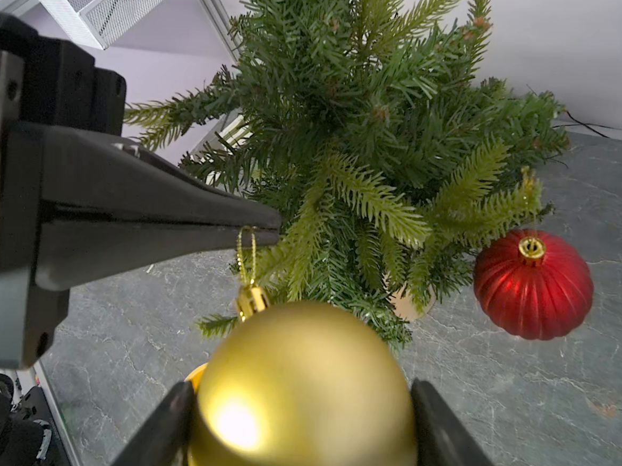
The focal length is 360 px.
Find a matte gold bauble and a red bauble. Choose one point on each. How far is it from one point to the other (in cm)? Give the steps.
Matte gold bauble: pixel (302, 427), depth ≈ 7.1 cm
Red bauble: pixel (533, 274), depth ≈ 18.0 cm
Gap across the image ≈ 11.8 cm
Depth gap = 18.0 − 7.1 = 10.9 cm
Straight-line distance = √(gap across the image² + depth gap²) = √(11.8² + 10.9²) = 16.1 cm
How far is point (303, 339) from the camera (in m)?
0.081
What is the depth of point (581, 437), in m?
0.308
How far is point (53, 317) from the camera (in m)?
0.106
